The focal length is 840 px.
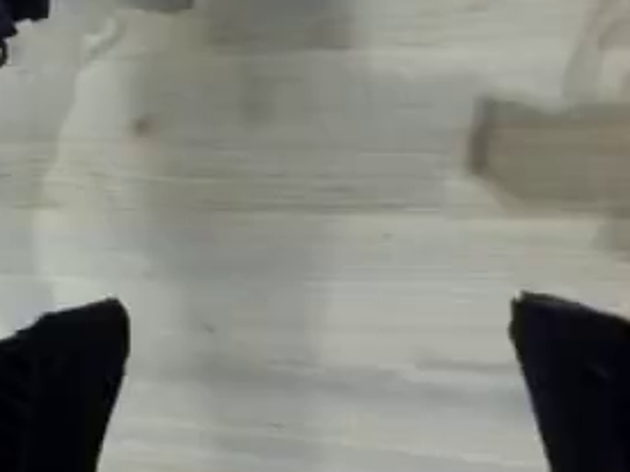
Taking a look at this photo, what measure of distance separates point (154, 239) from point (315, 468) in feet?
0.575

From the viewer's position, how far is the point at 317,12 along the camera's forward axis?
45.5 cm

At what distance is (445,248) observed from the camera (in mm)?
459

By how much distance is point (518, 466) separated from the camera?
47.3 centimetres

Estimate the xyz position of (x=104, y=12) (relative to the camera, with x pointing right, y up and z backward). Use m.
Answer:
(-0.125, 0.132, -0.501)

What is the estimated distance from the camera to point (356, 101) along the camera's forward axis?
0.458 meters

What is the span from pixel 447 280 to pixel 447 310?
17 mm

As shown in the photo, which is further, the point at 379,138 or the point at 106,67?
the point at 106,67

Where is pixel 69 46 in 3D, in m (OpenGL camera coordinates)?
(-0.149, 0.115, -0.514)

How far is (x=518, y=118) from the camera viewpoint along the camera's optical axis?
0.430 m

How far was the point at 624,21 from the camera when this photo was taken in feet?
1.320

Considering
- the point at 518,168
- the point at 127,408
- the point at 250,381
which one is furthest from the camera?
the point at 127,408

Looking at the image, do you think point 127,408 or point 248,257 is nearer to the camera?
point 248,257

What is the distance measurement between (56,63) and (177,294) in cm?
16.1

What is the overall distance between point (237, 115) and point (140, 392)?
200mm

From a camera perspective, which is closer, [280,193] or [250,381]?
[280,193]

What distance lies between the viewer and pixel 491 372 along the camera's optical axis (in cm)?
46.6

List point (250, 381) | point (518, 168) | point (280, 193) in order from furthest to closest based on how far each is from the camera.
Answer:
point (250, 381)
point (280, 193)
point (518, 168)

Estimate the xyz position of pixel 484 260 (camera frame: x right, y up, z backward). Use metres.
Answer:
(0.091, -0.013, -0.453)

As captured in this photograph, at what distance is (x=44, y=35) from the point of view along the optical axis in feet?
1.701

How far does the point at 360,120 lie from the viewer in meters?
0.460

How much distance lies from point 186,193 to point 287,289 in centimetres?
8.5

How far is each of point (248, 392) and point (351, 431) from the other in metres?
0.070
